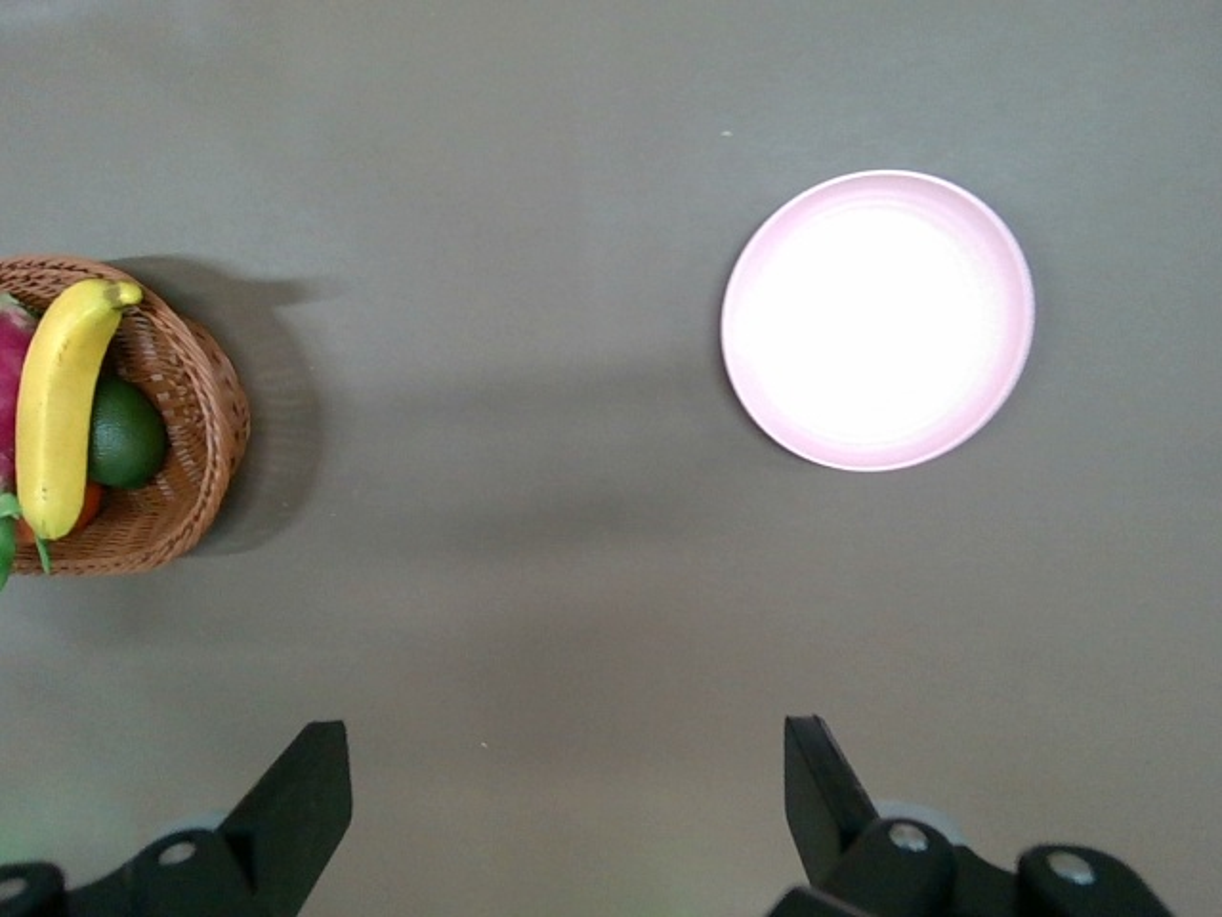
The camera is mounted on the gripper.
**Question:** How much length does the green fruit have?
**Answer:** 8.0cm

**Question:** depth from camera for the pink plate
**Answer:** 49.5cm

